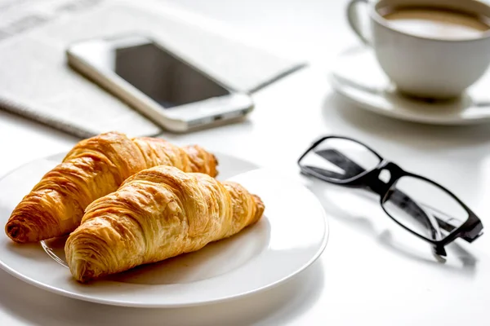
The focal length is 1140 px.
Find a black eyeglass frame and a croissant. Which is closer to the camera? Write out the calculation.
Black eyeglass frame: at (384, 191), depth ≈ 71.8 cm
Croissant: at (95, 181), depth ≈ 61.8 cm
Compare the depths: 61.8 < 71.8
Answer: croissant
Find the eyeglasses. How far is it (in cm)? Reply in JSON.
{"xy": [394, 190], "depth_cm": 72.2}
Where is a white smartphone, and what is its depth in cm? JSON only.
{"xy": [158, 82], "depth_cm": 80.9}
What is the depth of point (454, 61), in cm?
78.3
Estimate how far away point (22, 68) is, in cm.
83.2
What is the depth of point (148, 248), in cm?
58.7
